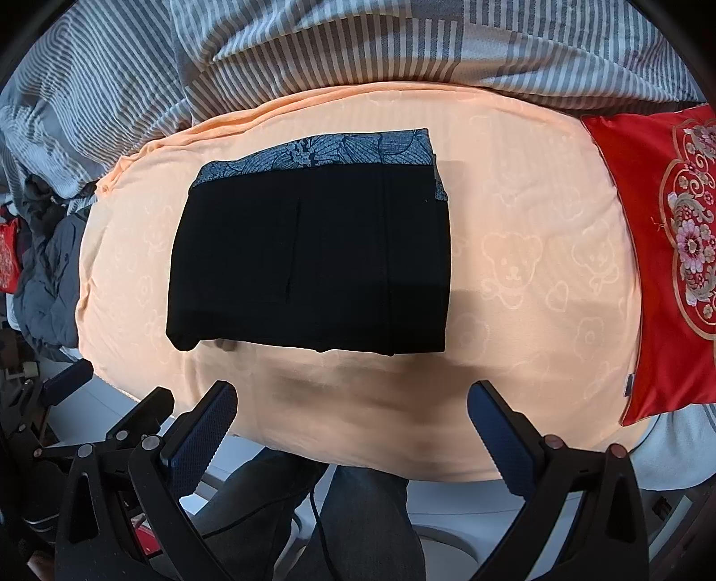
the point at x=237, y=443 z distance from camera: 0.83 meters
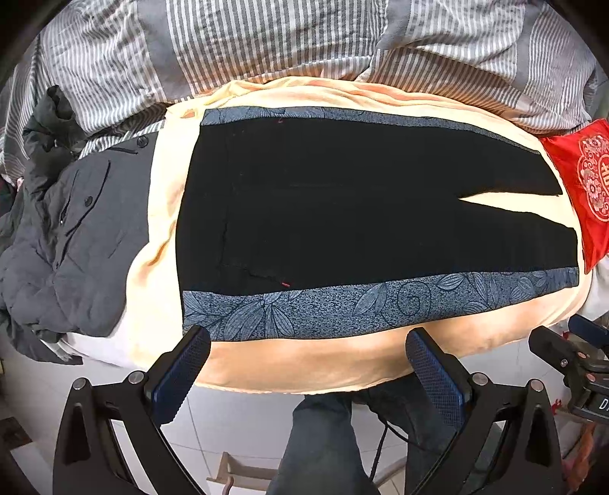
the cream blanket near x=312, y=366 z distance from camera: 0.28 meters
